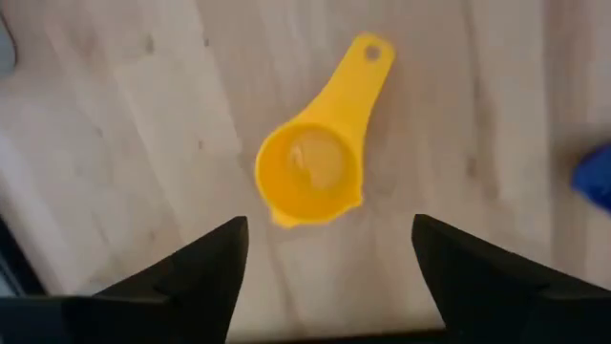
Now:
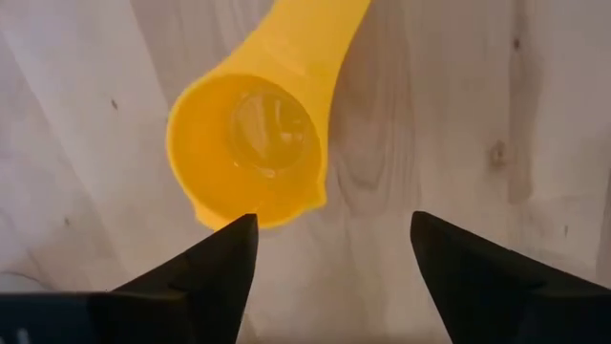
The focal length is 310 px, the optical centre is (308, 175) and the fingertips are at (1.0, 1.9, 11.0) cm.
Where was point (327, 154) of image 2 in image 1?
[362, 171]
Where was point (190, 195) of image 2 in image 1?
[270, 204]
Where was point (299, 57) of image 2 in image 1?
[344, 112]
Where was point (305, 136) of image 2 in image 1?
[345, 162]
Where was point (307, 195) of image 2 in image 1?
[350, 198]
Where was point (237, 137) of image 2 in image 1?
[296, 164]
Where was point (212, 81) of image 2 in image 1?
[288, 129]
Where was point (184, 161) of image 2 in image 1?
[267, 181]
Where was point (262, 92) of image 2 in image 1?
[315, 135]
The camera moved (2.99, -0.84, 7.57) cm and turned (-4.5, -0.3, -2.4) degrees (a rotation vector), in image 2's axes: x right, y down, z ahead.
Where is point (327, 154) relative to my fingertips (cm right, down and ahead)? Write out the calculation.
Same point in image 1: (362, 171)
Lens distortion: small
Corrected for the turn = (362, 171) rotated by (4.5, 0.3, 2.4) degrees = (365, 149)
Shift in x = 365 - 327 = 38 px
Pixels from centre = 365 - 308 = 57 px
Depth = (focal length * move right - pixels from centre * move ahead) / shift = (310 * 2.99 - 57 * 7.57) / 38 = (926.9 - 431.49) / 38 = 495.41 / 38 = 13.0 cm
Right of the camera = (x - centre x) * depth / focal length = (327 - 308) * 13.0 / 310 = 0.8 cm
Down from the camera = (y - centre y) * depth / focal length = (154 - 175) * 13.0 / 310 = -0.9 cm
Offset = (right, down, depth) - fingertips = (0.8, -0.9, 13.0) - (1.0, 1.9, 11.0) = (-0.2, -2.8, 2.0) cm
Between the fingers? no
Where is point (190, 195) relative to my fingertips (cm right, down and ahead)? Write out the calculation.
Same point in image 1: (270, 204)
Lens distortion: small
Corrected for the turn = (270, 204) rotated by (4.5, 0.3, 2.4) degrees = (271, 178)
Shift in x = 271 - 190 = 81 px
Pixels from centre = 271 - 308 = -37 px
Depth = (focal length * move right - pixels from centre * move ahead) / shift = (310 * 2.99 - (-37) * 7.57) / 81 = (926.9 - (-280.09)) / 81 = 1206.99 / 81 = 14.9 cm
Right of the camera = (x - centre x) * depth / focal length = (190 - 308) * 14.9 / 310 = -5.7 cm
Down from the camera = (y - centre y) * depth / focal length = (195 - 175) * 14.9 / 310 = 1.0 cm
Offset = (right, down, depth) - fingertips = (-5.7, 1.0, 14.9) - (1.0, 1.9, 11.0) = (-6.7, -0.9, 3.9) cm
Between the fingers? no
